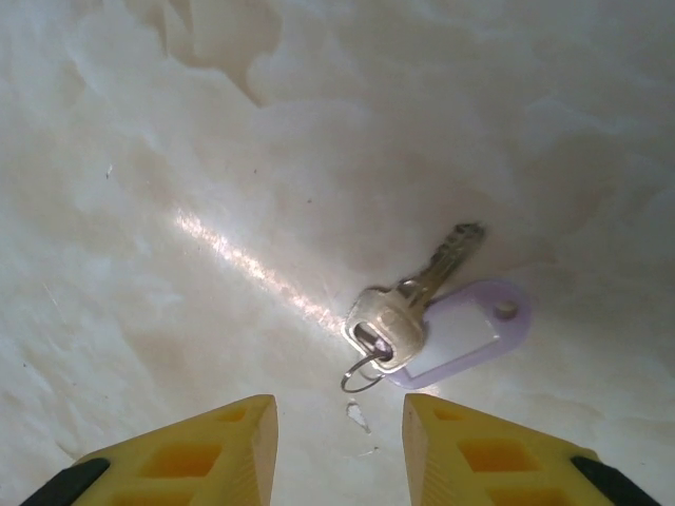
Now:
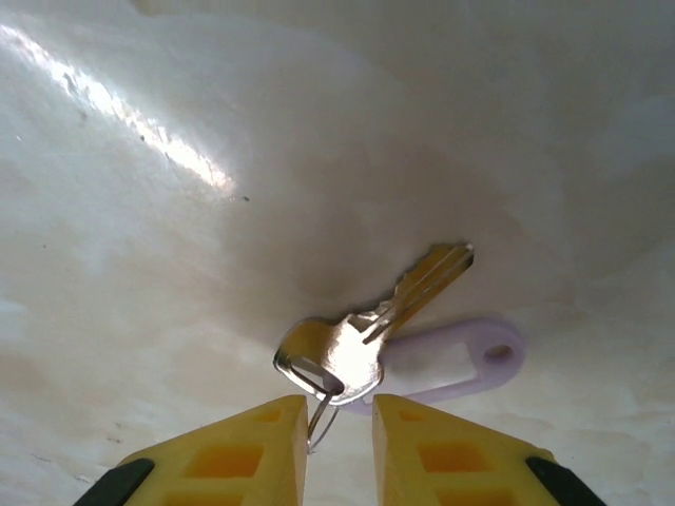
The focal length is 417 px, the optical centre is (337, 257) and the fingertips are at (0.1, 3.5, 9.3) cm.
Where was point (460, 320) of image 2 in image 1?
[471, 283]
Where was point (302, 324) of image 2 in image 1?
[365, 293]
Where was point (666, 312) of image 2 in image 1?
[643, 264]
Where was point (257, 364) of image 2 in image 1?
[326, 336]
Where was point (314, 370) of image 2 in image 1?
[371, 335]
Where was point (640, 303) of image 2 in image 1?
[615, 256]
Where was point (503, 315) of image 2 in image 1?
[503, 275]
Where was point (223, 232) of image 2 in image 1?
[295, 228]
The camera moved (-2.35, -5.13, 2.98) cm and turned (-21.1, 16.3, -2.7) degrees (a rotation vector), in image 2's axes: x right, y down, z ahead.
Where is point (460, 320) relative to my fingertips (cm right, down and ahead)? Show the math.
Same point in image 1: (471, 283)
Lens distortion: small
Corrected for the turn = (471, 283) rotated by (21.1, -16.3, 2.7) degrees = (352, 130)
Disparity in y = 130 - 320 = -190 px
Pixels from centre = 130 - 257 = -127 px
Depth = (focal length * move down - pixels from centre * move ahead) / disparity = (417 * (-5.13) - (-127) * 2.98) / (-190) = (-2139.21 - (-378.46)) / (-190) = -1760.75 / (-190) = 9.3 cm
Right of the camera = (x - centre x) * depth / focal length = (460 - 337) * 9.3 / 417 = 2.7 cm
Down from the camera = (y - centre y) * depth / focal length = (320 - 257) * 9.3 / 417 = 1.4 cm
From the fingertips = (right, down, depth) - fingertips = (2.7, 1.4, 9.3) - (0.1, 3.5, 9.3) = (2.6, -2.1, 0.0) cm
Between the fingers? no
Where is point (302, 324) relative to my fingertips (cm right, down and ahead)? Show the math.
Same point in image 1: (365, 293)
Lens distortion: small
Corrected for the turn = (365, 293) rotated by (21.1, -16.3, 2.7) degrees = (244, 132)
Disparity in y = 132 - 324 = -192 px
Pixels from centre = 132 - 257 = -125 px
Depth = (focal length * move down - pixels from centre * move ahead) / disparity = (417 * (-5.13) - (-125) * 2.98) / (-192) = (-2139.21 - (-372.5)) / (-192) = -1766.71 / (-192) = 9.2 cm
Right of the camera = (x - centre x) * depth / focal length = (302 - 337) * 9.2 / 417 = -0.8 cm
Down from the camera = (y - centre y) * depth / focal length = (324 - 257) * 9.2 / 417 = 1.5 cm
From the fingertips = (right, down, depth) - fingertips = (-0.8, 1.5, 9.2) - (0.1, 3.5, 9.3) = (-0.9, -2.0, -0.1) cm
Between the fingers? no
